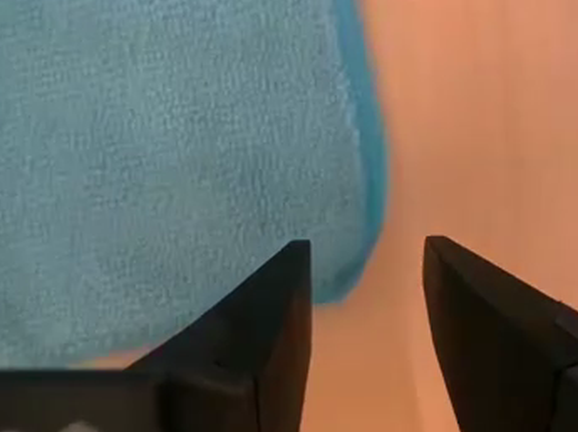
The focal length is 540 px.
<question>Hey, is the teal towel at <77, 113> within 0.04 metres of your fingertips right now?</question>
<answer>no</answer>
